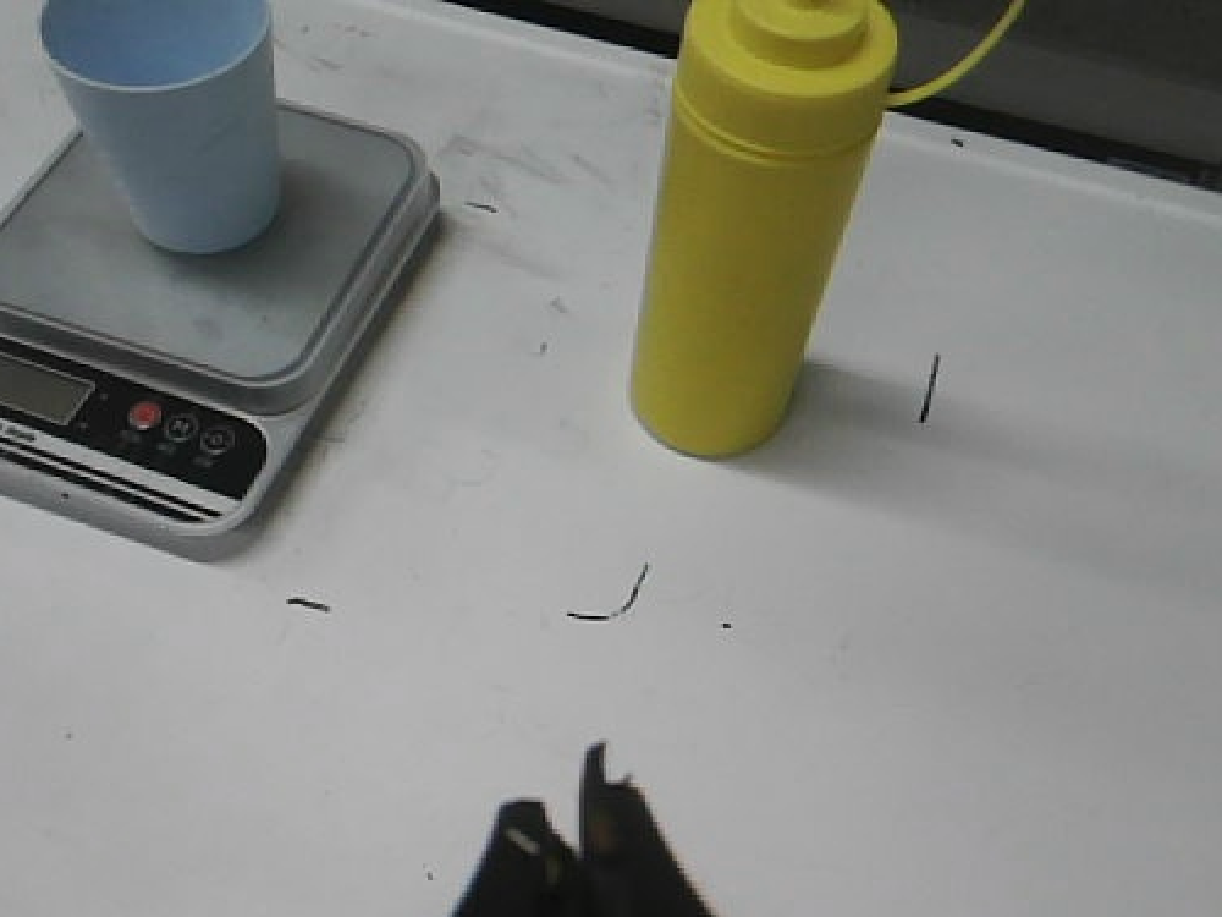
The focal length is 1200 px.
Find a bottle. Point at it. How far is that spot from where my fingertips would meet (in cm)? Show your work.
Where the fingertips would meet: at (583, 889), depth: about 11.7 cm
Bottle: at (780, 79), depth: about 33.0 cm
Ahead = object depth - fingertip depth = 33.0 - 11.7 = 21.3 cm
Right of the fingertips: about 5.9 cm
Down from the fingertips: about -16.2 cm
Distance = sqrt(ahead^2 + right^2 + down^2) = sqrt(21.3^2 + 5.9^2 + (-16.2)^2) = 27.4 cm
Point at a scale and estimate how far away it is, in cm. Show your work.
Position in the image: (111, 380)
Edge pixels: (5, 209), (332, 396)
Apparent size = sqrt((332 - 5)^2 + (396 - 209)^2) = 377 px
Real size: about 14.9 cm
Distance = focal length * real size / apparent size = 1200 * 14.9 / 377 = 47.4 cm
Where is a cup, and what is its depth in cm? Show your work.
Position in the image: (186, 135)
Edge pixels: (84, 129), (275, 119)
Apparent size = sqrt((275 - 84)^2 + (129 - 119)^2) = 191 px
Real size: about 6.3 cm
Distance = focal length * real size / apparent size = 1200 * 6.3 / 191 = 39.6 cm
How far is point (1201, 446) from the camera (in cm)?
48.2
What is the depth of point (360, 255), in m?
0.464
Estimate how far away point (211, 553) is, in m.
0.431
